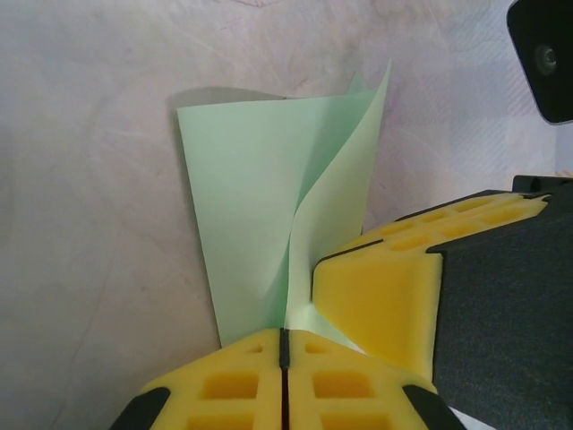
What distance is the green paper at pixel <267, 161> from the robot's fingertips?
5 cm
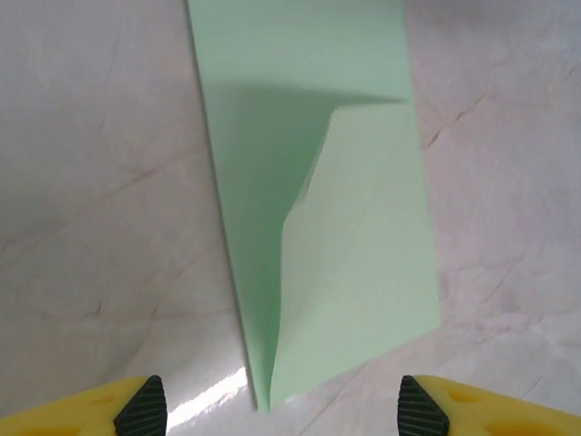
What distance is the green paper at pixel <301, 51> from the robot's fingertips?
11 cm
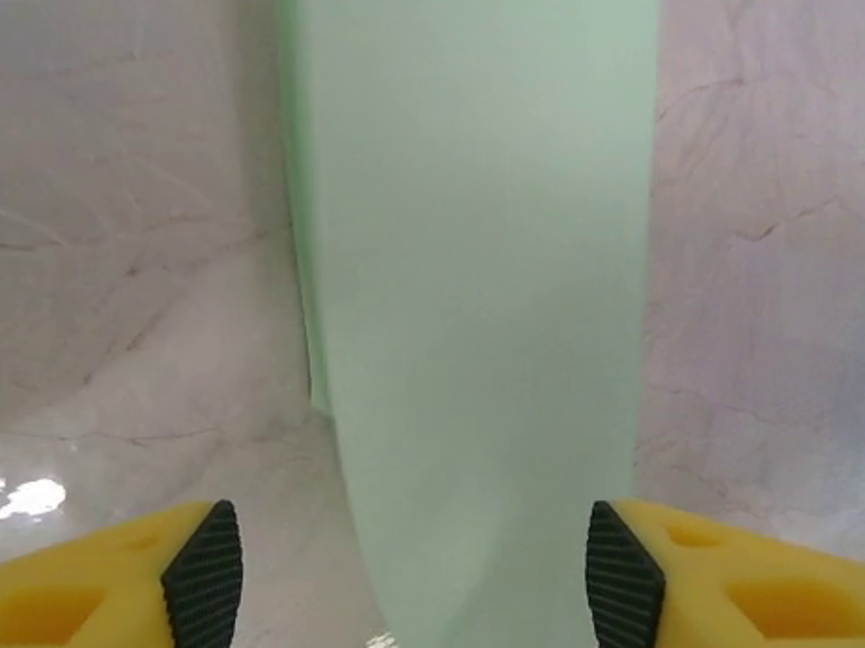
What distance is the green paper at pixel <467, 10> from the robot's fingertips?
10 cm
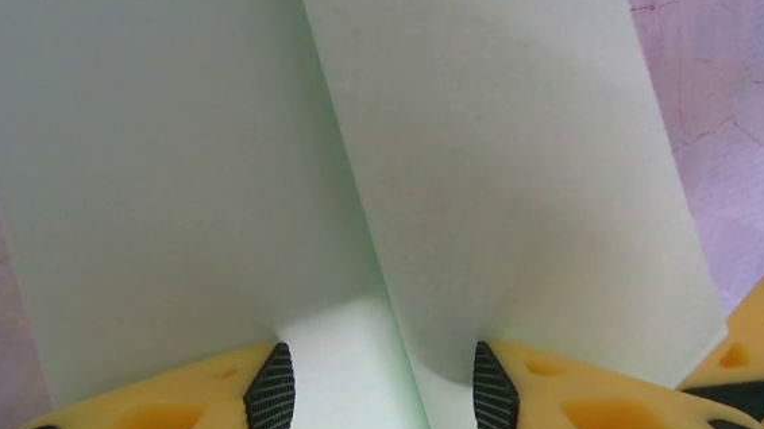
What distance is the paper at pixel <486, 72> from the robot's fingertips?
6 cm
